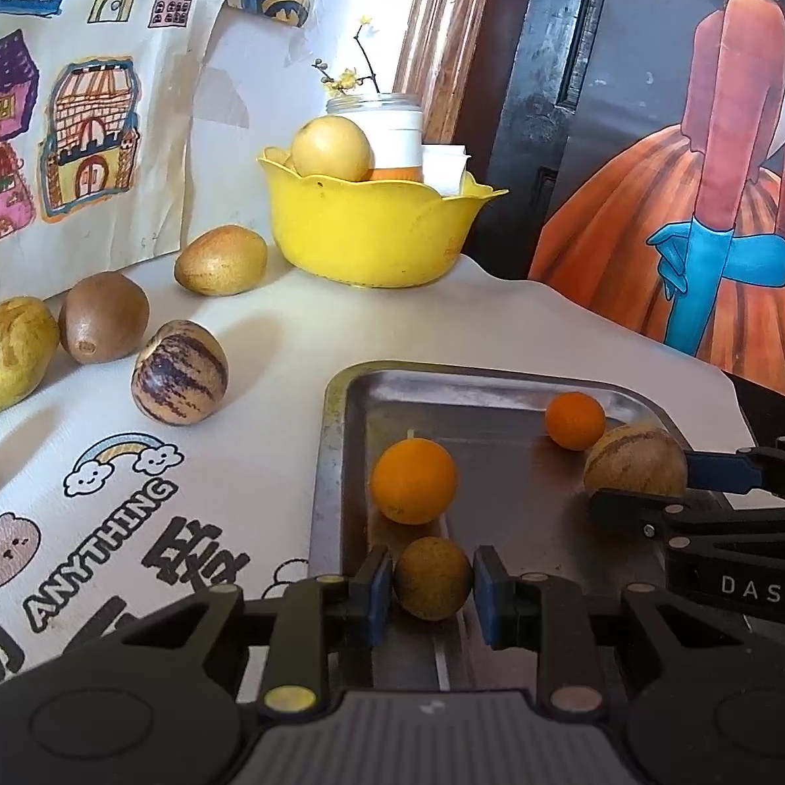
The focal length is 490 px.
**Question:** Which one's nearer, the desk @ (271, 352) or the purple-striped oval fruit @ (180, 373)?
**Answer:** the purple-striped oval fruit

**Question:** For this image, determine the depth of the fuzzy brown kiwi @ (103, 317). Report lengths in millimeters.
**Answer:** 222 mm

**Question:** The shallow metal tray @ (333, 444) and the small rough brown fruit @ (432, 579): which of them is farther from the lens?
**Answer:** the shallow metal tray

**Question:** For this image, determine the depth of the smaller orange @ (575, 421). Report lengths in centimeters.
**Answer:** 24.9 cm

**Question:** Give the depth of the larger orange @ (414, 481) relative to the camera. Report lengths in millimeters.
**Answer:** 184 mm

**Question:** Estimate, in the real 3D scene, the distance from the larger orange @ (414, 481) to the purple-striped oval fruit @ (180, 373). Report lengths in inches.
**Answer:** 4.3 in

